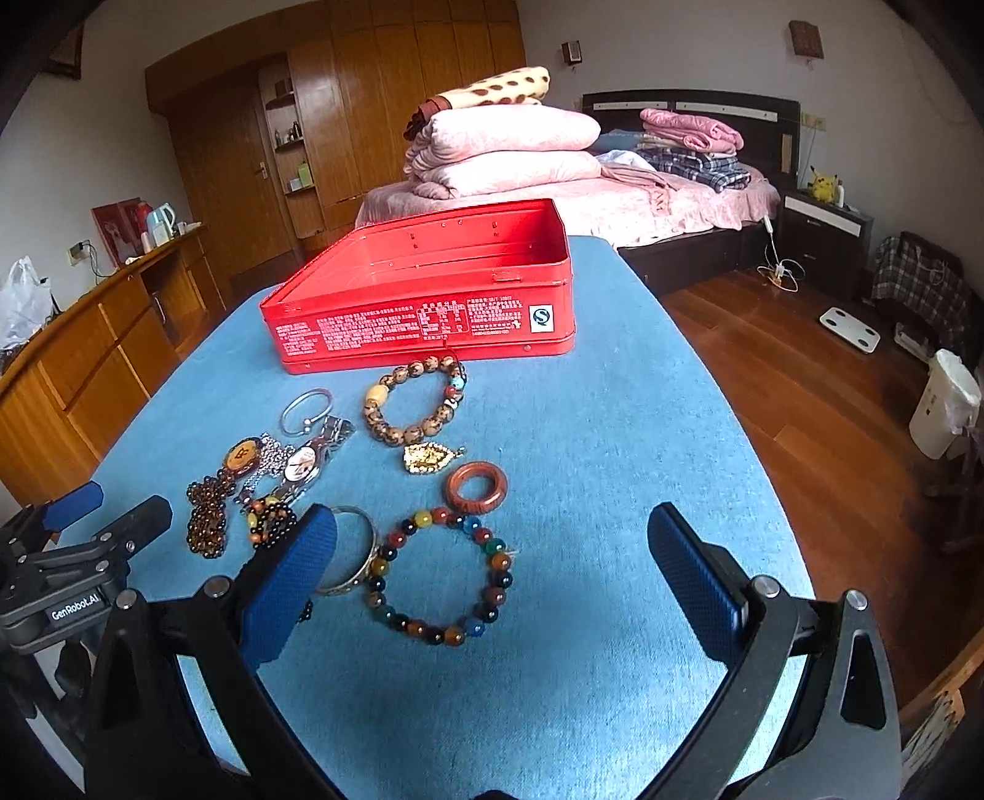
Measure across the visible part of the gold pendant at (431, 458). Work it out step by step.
Actual size ≈ 2.9 cm
Opposite edges: (403, 458), (459, 458)
Size in pixels = 459 - 403 = 56 px
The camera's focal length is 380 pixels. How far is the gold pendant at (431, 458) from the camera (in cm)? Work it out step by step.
Distance from the camera = focal length · actual size / size in pixels = 380 · 2.9 / 56 = 19.7 cm
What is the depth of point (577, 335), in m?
0.274
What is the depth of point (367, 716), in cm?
9.9
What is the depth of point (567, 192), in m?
1.052
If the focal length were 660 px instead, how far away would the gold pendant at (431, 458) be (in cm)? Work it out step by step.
Distance from the camera = focal length · actual size / size in pixels = 660 · 2.9 / 56 = 34.2 cm
